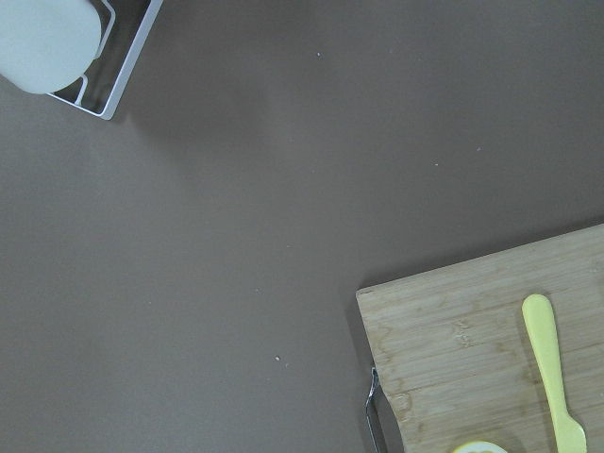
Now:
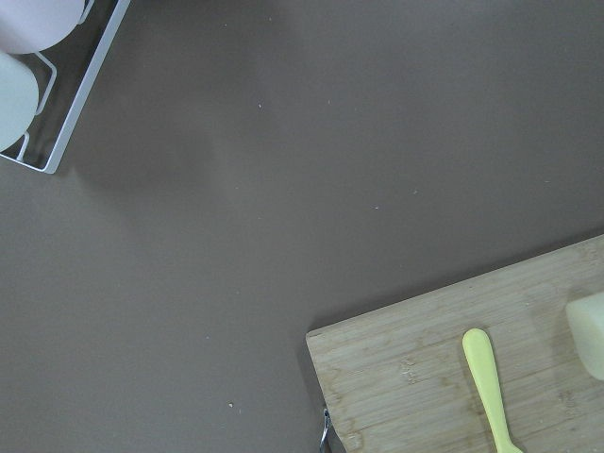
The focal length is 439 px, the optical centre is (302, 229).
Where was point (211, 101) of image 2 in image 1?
[269, 48]
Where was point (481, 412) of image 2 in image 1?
[538, 381]
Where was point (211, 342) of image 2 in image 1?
[260, 294]
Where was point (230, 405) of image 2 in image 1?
[277, 358]
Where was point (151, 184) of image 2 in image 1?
[205, 133]
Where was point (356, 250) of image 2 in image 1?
[412, 208]
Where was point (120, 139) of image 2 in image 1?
[176, 86]
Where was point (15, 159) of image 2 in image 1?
[74, 103]
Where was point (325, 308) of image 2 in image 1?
[377, 266]
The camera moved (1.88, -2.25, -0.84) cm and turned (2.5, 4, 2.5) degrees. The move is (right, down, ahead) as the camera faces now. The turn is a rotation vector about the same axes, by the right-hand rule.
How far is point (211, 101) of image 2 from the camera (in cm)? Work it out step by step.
Same point in image 1: (269, 48)
Lens distortion: small
Corrected for the turn = (269, 48) rotated by (-2.5, -4, -2.5) degrees = (231, 71)
Parallax in y = 71 - 101 = -30 px
Pixels from centre = 71 - 229 = -158 px
Depth = (focal length × move down - pixels from centre × move ahead) / parallax = (439 × (-2.25) - (-158) × (-0.84)) / (-30) = (-987.75 - 132.72) / (-30) = -1120.47 / (-30) = 37.3 cm
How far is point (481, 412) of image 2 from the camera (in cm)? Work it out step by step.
Same point in image 1: (538, 381)
Lens distortion: small
Corrected for the turn = (538, 381) rotated by (-2.5, -4, -2.5) degrees = (510, 387)
Parallax in x = 510 - 481 = 29 px
Pixels from centre = 510 - 302 = 208 px
Depth = (focal length × move right - pixels from centre × move ahead) / parallax = (439 × 1.88 - 208 × (-0.84)) / 29 = (825.32 - (-174.72)) / 29 = 1000.04 / 29 = 34.5 cm
